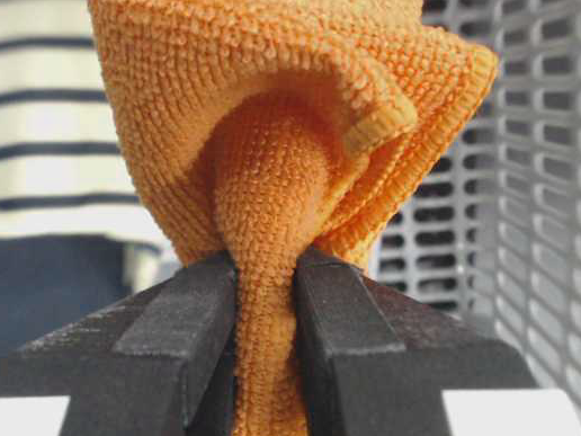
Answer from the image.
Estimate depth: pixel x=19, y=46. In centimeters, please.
~25.5 cm

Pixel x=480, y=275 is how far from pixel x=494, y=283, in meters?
~0.019 m

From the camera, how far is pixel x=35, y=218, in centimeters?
~27.1 cm

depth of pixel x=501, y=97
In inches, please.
~14.5 in

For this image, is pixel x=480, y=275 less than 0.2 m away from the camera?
Nope

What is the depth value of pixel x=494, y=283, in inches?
~15.6 in

